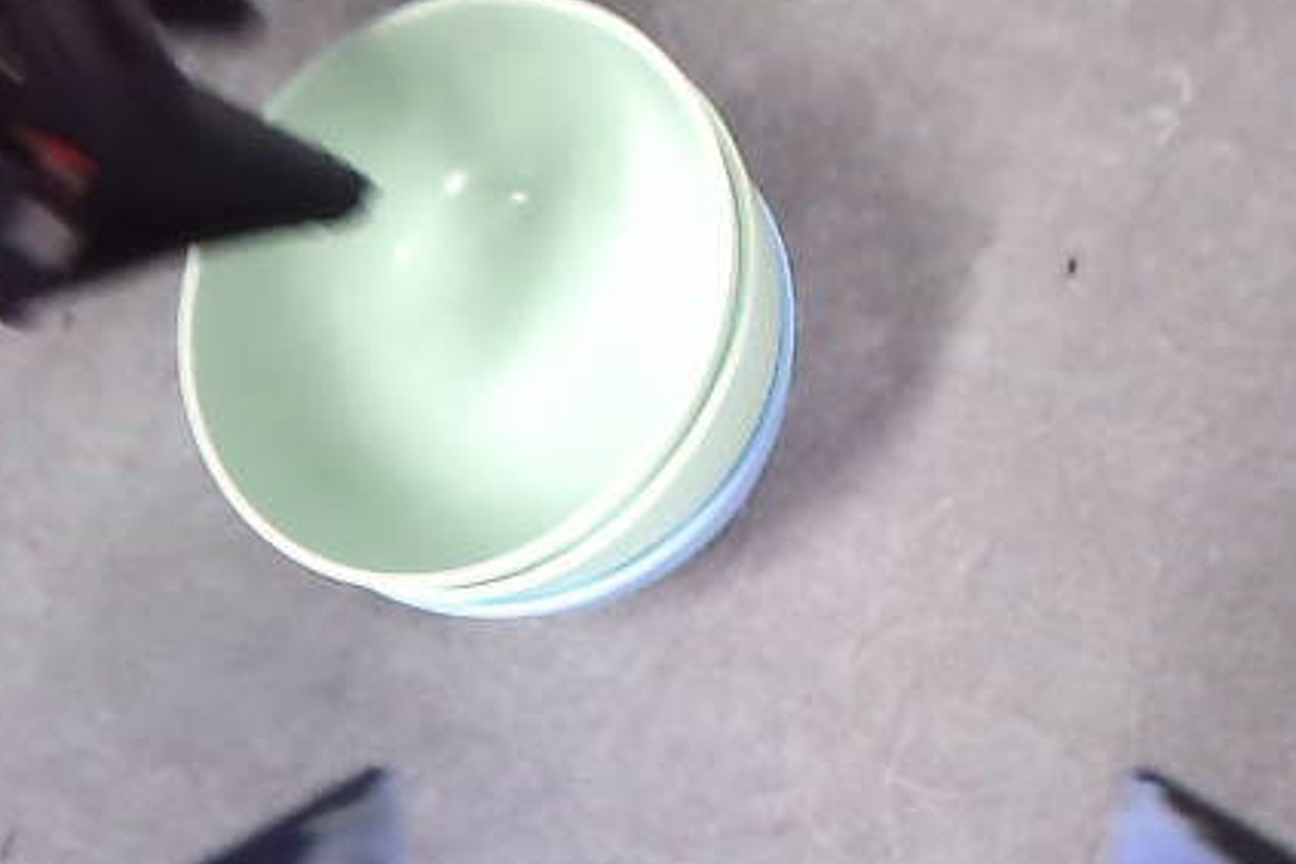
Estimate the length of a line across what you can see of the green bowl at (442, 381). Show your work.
True size ≈ 13.8 cm
Opposite edges: (324, 574), (610, 14)
Size in the image = sqrt((610 - 324)^2 + (574 - 14)^2) = 629 px
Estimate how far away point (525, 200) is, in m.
0.36
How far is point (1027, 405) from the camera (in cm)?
35.4
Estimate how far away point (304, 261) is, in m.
0.34
